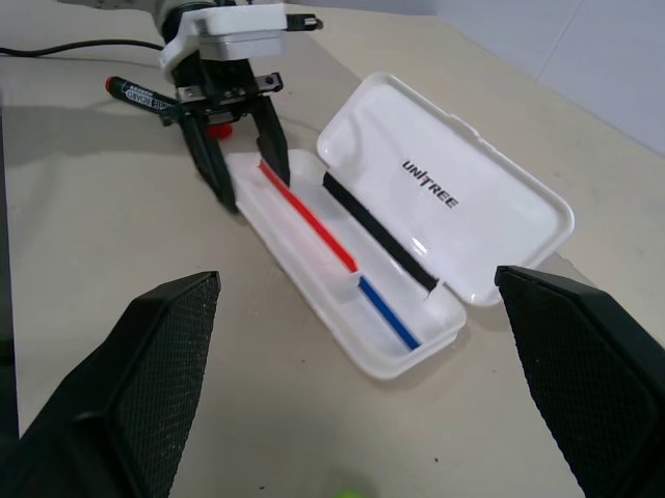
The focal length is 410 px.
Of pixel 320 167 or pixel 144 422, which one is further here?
pixel 320 167

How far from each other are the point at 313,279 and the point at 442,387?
98 mm

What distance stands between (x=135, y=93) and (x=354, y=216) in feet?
0.719

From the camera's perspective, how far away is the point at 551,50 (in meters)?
0.726

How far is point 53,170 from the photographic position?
0.937 ft

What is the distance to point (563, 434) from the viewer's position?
0.239 feet

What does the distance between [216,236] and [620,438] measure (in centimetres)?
25.0

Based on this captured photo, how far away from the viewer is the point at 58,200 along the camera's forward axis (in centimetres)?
26.8

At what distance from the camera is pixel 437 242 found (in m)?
0.285

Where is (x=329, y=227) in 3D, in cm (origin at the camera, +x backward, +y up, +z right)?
(-31.6, 1.7, 0.2)

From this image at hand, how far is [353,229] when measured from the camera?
32.0cm

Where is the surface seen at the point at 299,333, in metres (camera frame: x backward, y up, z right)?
(-0.236, -0.049, -0.016)

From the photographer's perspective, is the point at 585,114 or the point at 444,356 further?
the point at 585,114

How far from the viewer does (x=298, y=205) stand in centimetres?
31.2

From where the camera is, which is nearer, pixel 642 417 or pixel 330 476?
pixel 642 417

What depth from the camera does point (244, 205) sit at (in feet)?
0.976

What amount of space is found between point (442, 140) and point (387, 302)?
0.124 meters
